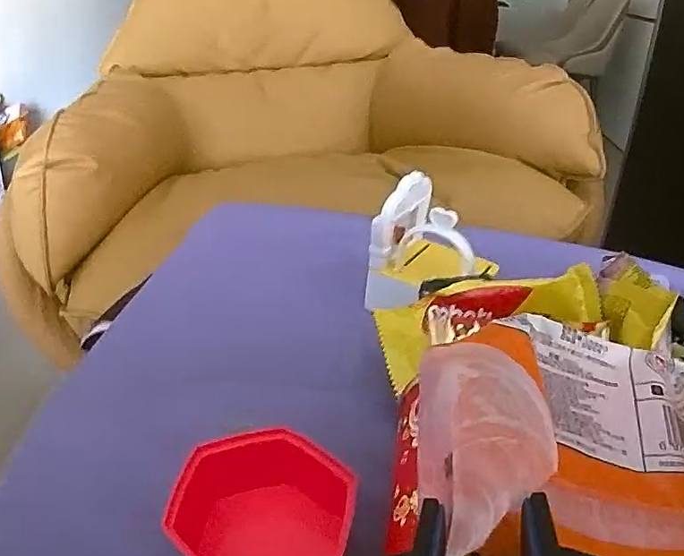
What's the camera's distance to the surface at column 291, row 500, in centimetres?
20.8 centimetres.

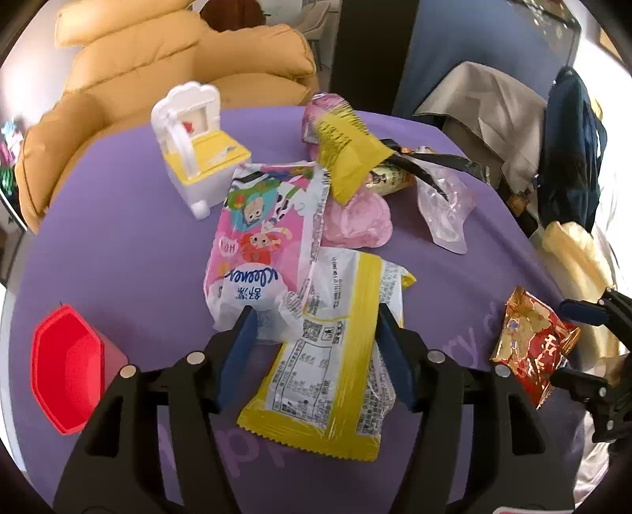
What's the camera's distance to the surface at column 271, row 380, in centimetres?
9.8 centimetres.

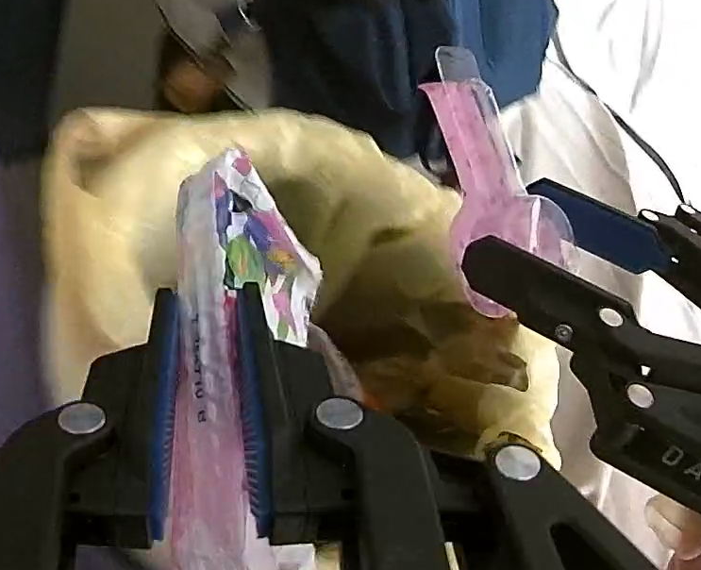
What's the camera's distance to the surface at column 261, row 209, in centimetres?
14.2 centimetres.

